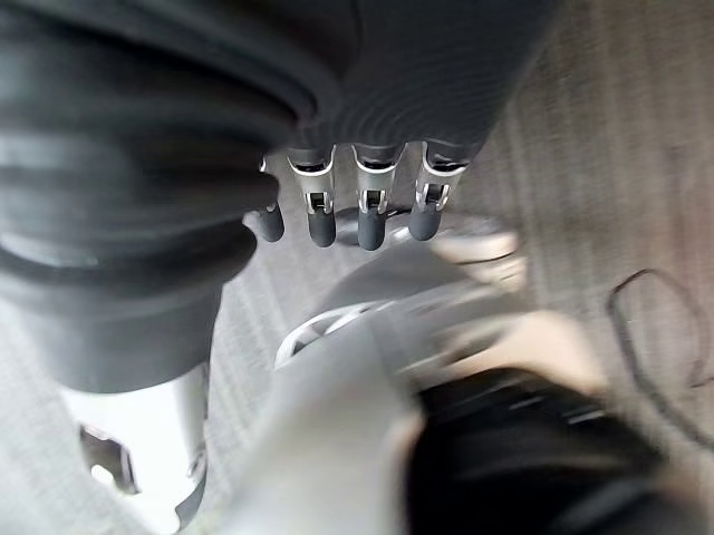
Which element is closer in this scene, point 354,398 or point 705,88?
point 354,398

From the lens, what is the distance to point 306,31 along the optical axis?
1.80 inches

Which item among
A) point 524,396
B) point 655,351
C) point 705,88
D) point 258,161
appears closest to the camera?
point 258,161

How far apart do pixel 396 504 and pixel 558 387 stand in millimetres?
95

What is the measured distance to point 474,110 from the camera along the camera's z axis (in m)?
0.079

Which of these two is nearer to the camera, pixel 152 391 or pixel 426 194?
pixel 152 391

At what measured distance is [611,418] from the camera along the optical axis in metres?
0.148

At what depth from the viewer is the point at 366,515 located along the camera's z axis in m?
0.124

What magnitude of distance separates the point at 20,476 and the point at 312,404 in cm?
107.9

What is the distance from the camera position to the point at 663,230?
55.4cm

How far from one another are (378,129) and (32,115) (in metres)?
0.065

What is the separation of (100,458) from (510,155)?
61.7cm

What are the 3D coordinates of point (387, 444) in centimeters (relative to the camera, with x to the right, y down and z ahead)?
(2.0, 6.5, 14.4)

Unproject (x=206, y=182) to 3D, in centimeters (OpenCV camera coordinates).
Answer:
(-2.0, -1.5, 5.3)

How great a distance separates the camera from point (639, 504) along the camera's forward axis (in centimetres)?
11.5

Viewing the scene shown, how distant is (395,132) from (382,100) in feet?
0.051

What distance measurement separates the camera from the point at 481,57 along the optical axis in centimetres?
6.5

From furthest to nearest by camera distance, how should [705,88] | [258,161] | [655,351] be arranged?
[655,351], [705,88], [258,161]

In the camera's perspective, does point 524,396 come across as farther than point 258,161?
Yes

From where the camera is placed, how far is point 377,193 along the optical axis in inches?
7.93

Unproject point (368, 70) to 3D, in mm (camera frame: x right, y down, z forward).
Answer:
(5, -37, 61)

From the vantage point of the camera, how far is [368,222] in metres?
0.226

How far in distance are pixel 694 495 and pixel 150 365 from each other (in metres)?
0.172
